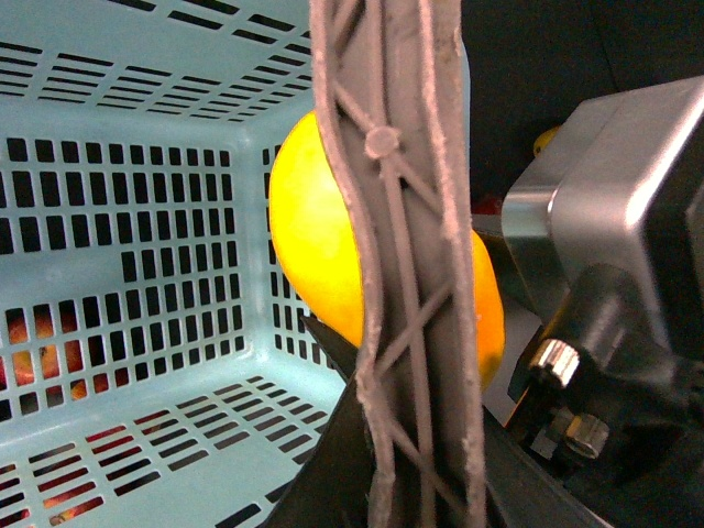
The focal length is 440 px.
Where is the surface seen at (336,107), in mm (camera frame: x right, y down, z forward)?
(-3, -27, 72)

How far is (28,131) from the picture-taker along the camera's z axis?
0.249 m

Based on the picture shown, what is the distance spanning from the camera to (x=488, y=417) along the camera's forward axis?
7.9 cm

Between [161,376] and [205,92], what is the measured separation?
7.95 inches

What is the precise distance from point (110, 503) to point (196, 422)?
0.072 metres

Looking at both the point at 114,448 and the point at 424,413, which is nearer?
the point at 424,413

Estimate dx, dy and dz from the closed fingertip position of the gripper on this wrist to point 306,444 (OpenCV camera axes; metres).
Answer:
(-0.039, 0.090, 0.169)

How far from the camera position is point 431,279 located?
0.228 ft

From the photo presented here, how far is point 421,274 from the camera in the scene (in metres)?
0.070

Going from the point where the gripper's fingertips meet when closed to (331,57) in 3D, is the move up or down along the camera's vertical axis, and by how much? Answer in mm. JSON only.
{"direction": "up", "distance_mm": 52}

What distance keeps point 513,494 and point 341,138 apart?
0.197 ft

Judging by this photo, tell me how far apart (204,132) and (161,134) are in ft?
0.098

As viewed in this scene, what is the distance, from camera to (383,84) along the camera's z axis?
7.0 centimetres

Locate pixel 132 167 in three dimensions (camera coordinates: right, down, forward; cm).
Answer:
(-14.6, -6.8, 29.0)

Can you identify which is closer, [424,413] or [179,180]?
[424,413]

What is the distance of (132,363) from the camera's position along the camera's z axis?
12.15 inches

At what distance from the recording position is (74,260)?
278 millimetres

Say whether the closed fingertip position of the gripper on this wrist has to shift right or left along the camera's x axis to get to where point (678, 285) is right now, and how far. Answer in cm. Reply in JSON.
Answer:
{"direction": "right", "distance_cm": 7.0}

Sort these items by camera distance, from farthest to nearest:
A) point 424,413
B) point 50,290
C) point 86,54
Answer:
point 50,290, point 86,54, point 424,413

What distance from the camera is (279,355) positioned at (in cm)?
35.8

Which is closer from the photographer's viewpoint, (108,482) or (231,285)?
(108,482)

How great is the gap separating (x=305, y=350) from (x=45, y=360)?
0.566 ft

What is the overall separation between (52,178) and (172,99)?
8.8 centimetres

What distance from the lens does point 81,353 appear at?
0.942ft

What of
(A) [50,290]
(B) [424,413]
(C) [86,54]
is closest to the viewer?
(B) [424,413]

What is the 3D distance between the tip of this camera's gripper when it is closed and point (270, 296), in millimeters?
265

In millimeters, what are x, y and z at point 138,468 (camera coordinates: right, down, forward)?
(-127, 118, 258)
